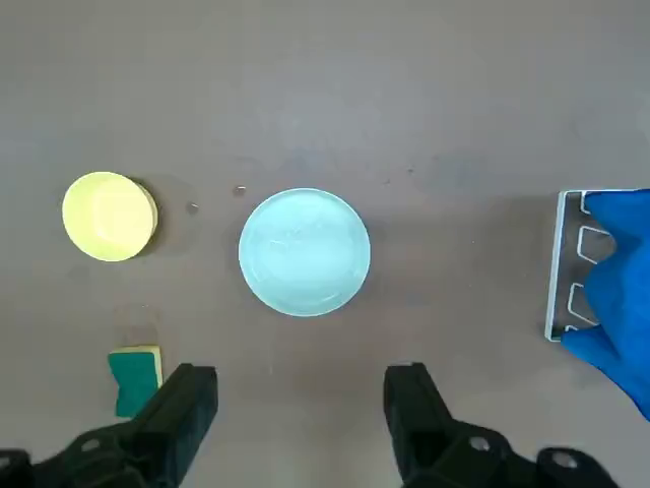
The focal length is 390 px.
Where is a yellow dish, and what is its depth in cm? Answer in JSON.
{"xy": [110, 215], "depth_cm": 55.3}
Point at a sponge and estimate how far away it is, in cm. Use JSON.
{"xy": [133, 377], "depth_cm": 57.8}
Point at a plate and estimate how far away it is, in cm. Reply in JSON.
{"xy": [305, 251], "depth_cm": 56.8}
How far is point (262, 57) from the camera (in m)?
0.519
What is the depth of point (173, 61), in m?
0.519
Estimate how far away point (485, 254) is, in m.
0.574
